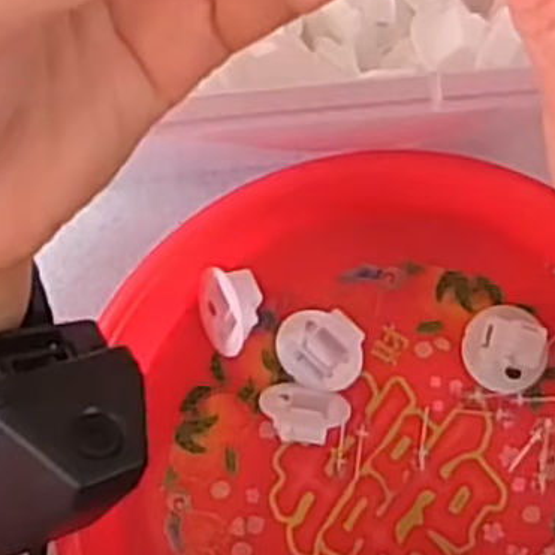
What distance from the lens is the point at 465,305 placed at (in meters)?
0.370

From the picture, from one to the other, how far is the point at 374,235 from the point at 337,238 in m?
0.014

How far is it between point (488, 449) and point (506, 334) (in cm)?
4.6

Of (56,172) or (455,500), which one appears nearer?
(56,172)

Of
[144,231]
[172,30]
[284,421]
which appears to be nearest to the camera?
[172,30]

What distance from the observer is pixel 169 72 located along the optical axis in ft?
0.650

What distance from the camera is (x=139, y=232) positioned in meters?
0.389

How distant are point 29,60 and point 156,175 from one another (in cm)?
19.1

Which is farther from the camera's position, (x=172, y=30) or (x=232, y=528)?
(x=232, y=528)

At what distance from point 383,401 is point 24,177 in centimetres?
20.6

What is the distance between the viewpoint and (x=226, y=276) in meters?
0.355

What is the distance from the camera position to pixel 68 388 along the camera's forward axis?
0.211 meters

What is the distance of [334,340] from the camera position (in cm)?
36.0

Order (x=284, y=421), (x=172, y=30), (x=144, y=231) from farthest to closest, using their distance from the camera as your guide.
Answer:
1. (x=144, y=231)
2. (x=284, y=421)
3. (x=172, y=30)

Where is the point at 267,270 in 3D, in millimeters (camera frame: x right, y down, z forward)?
(-4, -3, 374)

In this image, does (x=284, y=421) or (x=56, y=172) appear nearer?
(x=56, y=172)

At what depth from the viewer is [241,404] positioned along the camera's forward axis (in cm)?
37.4

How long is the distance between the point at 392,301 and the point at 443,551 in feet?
0.322

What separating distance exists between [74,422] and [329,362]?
0.550ft

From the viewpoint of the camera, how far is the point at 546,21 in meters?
0.134

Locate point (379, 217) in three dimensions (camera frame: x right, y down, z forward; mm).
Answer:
(39, -23, 372)

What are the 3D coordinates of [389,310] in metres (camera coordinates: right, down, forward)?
(0.043, 0.013, 0.373)

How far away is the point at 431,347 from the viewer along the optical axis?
14.58 inches
